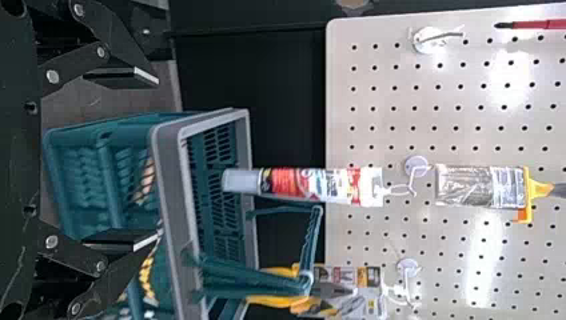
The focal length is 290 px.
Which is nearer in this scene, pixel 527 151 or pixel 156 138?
pixel 156 138

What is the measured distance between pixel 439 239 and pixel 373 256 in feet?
0.36

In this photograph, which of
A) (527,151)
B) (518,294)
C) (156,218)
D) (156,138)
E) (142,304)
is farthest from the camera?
(518,294)

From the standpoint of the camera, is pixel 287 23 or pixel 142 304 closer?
pixel 142 304

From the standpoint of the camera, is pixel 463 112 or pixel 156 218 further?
pixel 463 112

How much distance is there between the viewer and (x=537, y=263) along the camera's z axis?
43.7 centimetres

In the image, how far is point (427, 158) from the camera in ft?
1.41

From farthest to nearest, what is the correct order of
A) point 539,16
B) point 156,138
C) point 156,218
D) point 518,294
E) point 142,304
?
point 518,294, point 539,16, point 142,304, point 156,218, point 156,138

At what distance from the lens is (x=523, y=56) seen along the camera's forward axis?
0.37 metres

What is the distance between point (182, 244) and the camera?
275 millimetres

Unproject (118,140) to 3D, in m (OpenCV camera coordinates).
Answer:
(-0.152, -0.017, 0.264)

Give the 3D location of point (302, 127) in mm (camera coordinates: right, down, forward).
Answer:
(32, -54, 488)

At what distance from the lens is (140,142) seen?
257 mm

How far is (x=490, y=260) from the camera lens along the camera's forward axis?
449 millimetres

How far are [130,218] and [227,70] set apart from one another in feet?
0.98

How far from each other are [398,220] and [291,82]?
11.16 inches

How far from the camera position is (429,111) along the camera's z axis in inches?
16.24

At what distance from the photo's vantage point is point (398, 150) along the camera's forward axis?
0.43 meters

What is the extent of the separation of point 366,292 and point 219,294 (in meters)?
0.24

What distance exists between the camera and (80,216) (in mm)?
297

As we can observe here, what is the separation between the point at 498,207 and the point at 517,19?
24.3cm

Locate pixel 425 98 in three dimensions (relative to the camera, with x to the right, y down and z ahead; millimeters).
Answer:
(202, -87, 409)

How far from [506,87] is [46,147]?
55.4 cm
